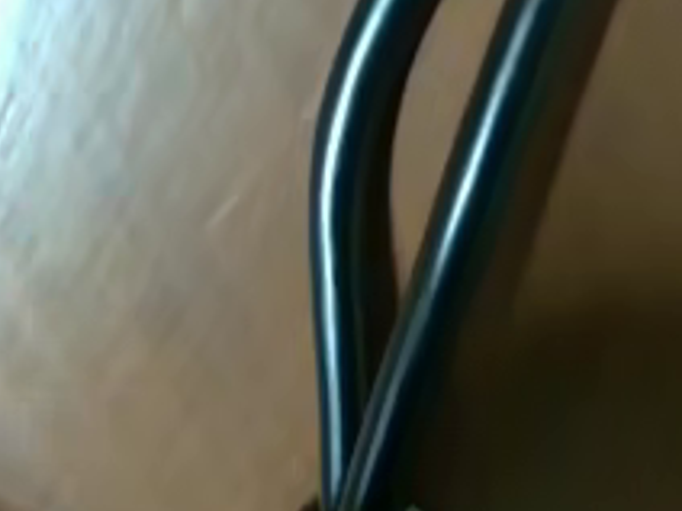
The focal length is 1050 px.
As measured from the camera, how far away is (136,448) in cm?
9.3

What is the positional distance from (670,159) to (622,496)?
0.102 feet

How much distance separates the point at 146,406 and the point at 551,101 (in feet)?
0.141

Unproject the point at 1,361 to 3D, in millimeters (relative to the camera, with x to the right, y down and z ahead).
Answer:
(-29, 9, 89)

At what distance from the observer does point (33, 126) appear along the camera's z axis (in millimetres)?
80

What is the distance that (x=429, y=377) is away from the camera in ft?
0.280

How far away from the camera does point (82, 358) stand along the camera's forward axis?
89 millimetres

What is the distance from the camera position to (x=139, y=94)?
79 millimetres

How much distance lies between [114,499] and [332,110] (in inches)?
1.68

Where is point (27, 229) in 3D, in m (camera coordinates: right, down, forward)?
(-0.025, -0.002, 0.084)

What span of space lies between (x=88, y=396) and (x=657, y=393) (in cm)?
4.8

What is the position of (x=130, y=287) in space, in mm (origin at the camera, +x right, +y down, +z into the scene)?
(-17, 3, 86)

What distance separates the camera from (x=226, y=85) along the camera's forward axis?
7.8cm

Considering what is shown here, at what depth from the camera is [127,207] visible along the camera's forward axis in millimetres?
83

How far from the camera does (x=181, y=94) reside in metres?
0.079

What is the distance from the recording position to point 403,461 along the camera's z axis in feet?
0.290

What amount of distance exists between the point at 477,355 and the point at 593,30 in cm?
2.8
